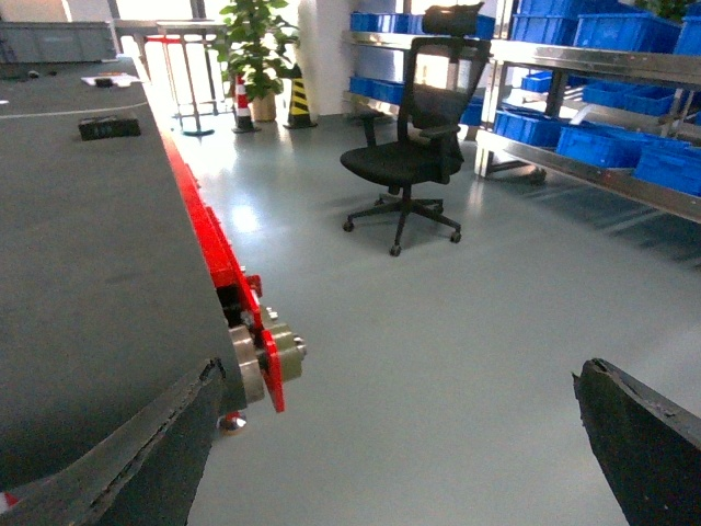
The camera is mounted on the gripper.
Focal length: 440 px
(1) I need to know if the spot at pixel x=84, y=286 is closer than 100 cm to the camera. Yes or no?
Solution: Yes
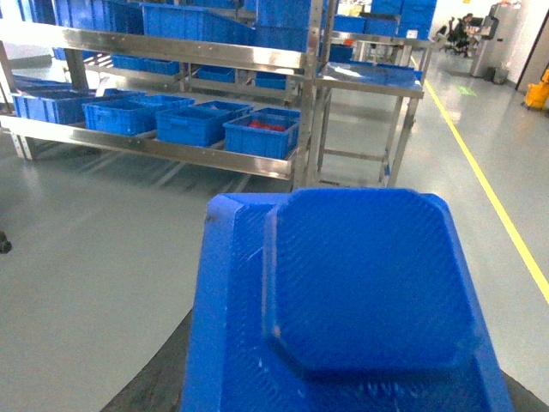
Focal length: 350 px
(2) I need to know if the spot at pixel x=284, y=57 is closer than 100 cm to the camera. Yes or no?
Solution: No
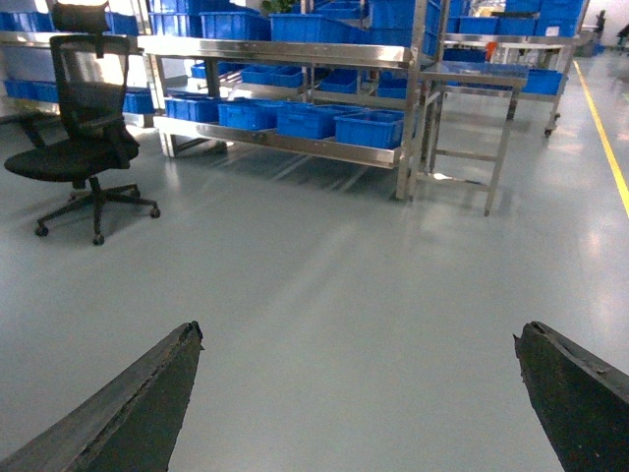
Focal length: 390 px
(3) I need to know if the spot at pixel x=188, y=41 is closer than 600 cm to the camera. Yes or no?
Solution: Yes
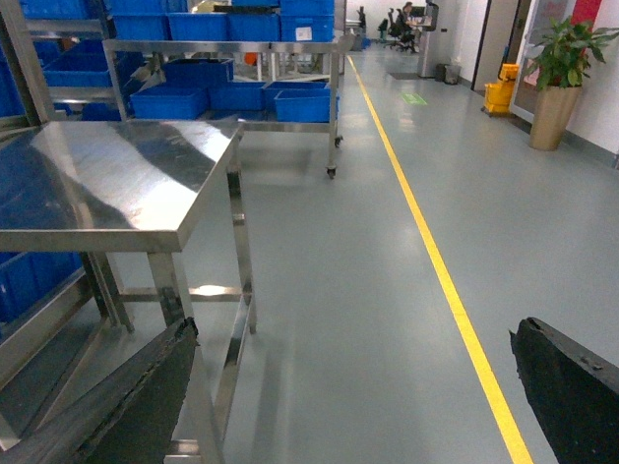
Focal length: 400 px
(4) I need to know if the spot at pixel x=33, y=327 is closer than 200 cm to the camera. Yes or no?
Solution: Yes
